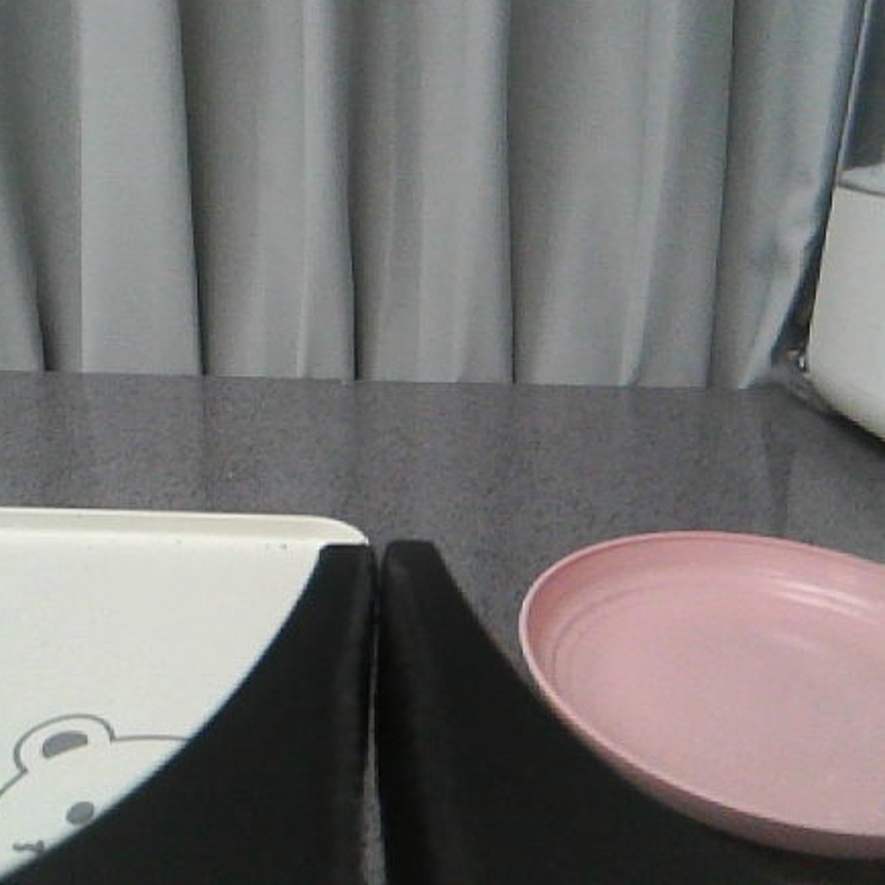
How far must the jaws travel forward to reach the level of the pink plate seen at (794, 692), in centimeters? 22 cm
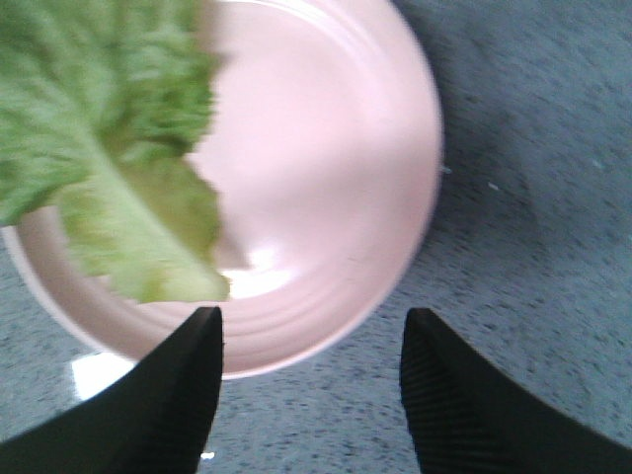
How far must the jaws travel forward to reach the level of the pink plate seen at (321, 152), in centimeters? 12 cm
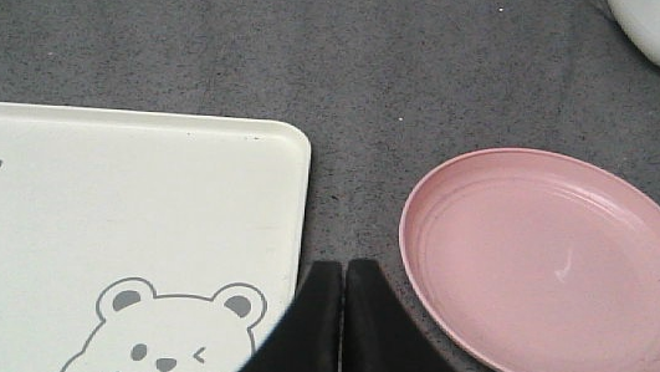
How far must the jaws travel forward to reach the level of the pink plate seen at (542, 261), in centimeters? 26 cm
